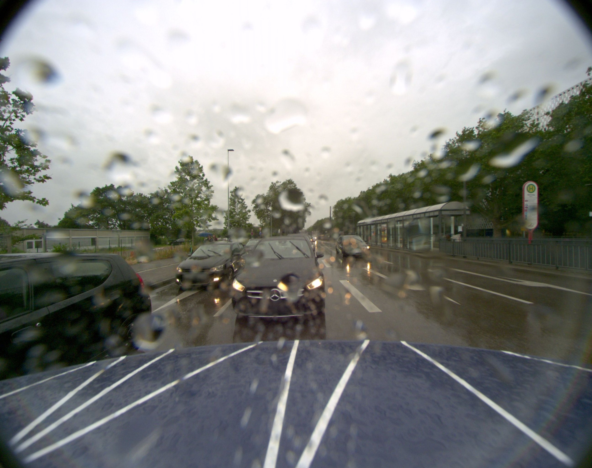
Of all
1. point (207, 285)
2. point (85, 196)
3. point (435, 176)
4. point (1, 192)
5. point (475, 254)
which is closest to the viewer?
point (207, 285)

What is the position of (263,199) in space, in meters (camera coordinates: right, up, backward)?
(-9.97, 10.68, -60.99)

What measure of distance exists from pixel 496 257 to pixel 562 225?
47.4m

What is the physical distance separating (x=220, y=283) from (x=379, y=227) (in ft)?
60.3

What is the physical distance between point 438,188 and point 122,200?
75.0 m

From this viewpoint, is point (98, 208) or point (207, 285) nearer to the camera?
point (207, 285)

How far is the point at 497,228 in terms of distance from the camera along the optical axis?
34302 mm

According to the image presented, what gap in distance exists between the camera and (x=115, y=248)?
3758 cm

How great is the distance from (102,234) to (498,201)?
70.8m

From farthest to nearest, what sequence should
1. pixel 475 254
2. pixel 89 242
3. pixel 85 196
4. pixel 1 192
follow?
pixel 85 196
pixel 89 242
pixel 475 254
pixel 1 192

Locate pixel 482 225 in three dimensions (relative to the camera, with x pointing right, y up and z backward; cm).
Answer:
(5741, 338, -6446)

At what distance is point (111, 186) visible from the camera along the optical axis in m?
56.0

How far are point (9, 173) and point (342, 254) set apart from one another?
50.7 feet

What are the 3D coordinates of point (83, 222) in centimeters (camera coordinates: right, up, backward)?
(-5568, 369, -5416)

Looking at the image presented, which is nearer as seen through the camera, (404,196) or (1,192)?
(1,192)

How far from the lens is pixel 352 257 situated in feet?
45.7

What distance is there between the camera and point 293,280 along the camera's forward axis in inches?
144

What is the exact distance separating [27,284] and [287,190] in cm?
5982

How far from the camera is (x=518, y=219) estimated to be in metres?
32.0

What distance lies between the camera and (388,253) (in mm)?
15949

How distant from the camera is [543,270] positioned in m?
7.26

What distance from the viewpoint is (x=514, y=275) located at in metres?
7.36

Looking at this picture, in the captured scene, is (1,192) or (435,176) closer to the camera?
(1,192)
